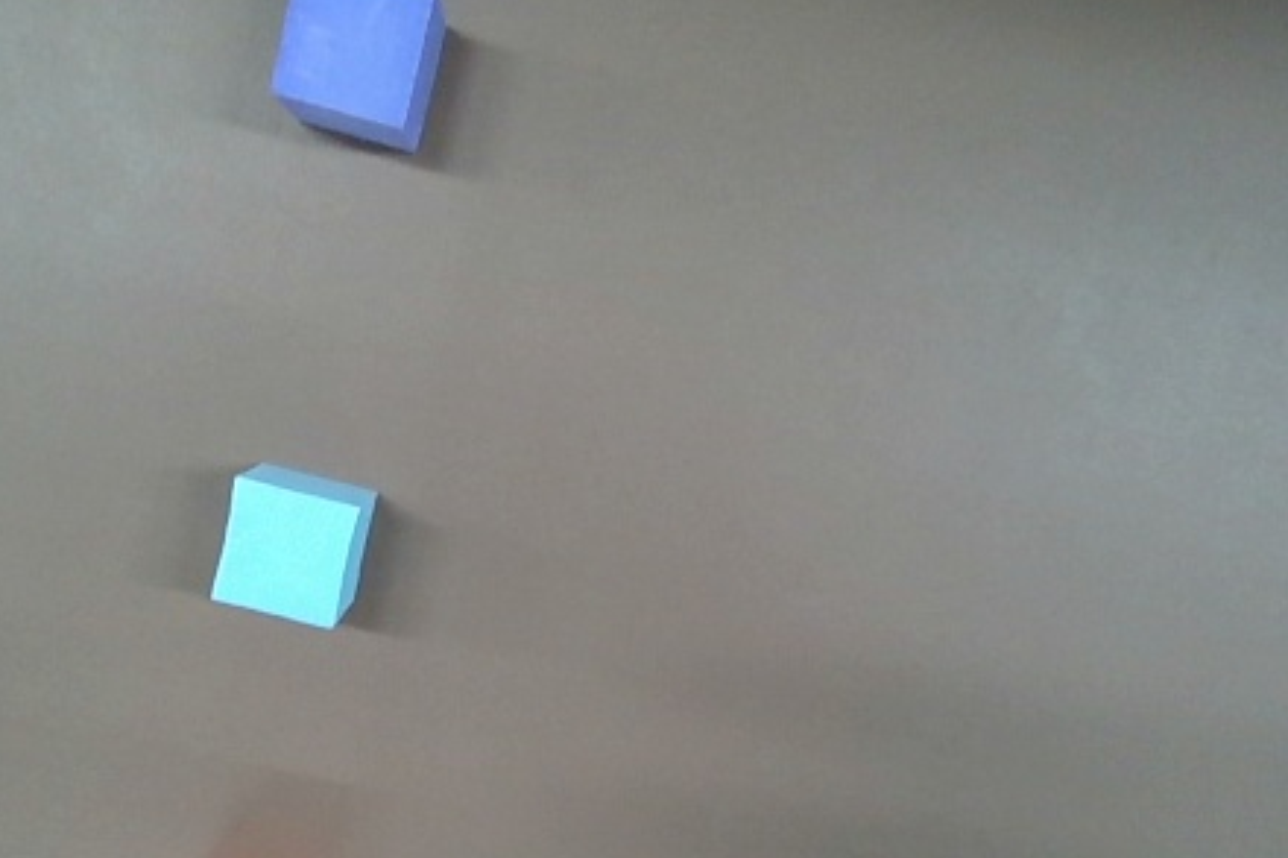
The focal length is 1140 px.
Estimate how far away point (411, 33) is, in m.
0.479
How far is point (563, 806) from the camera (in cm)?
61.2
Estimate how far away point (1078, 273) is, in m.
0.554
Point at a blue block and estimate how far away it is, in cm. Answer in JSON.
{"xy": [361, 42], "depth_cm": 48.0}
